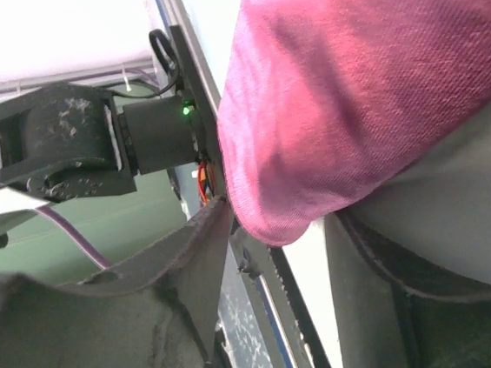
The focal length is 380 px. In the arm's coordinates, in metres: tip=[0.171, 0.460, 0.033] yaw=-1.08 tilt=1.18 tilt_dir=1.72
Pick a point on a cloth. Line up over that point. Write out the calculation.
Cloth: pixel (387, 37)
Going straight down, the gripper lands at: (321, 189)
Gap right in the picture ~ 0.051 m
Gap up in the picture ~ 0.077 m
Picture right, in the arm's axes = (cos(yaw), sin(yaw)) = (cos(-1.08), sin(-1.08)) = (0.471, -0.882)
Picture up, in the arm's axes = (-sin(yaw), cos(yaw)) = (0.882, 0.471)
Move = gap right * picture right + gap up * picture up = 0.051 * (0.471, -0.882) + 0.077 * (0.882, 0.471) = (0.092, -0.009) m
Target = tip + move = (0.171, 0.460) + (0.092, -0.009) = (0.263, 0.451) m
Distance to move = sqrt(0.092**2 + (-0.009)**2) = 0.092 m
Lined up to begin with (within 0.02 m)? 0.092 >= 0.02, so no
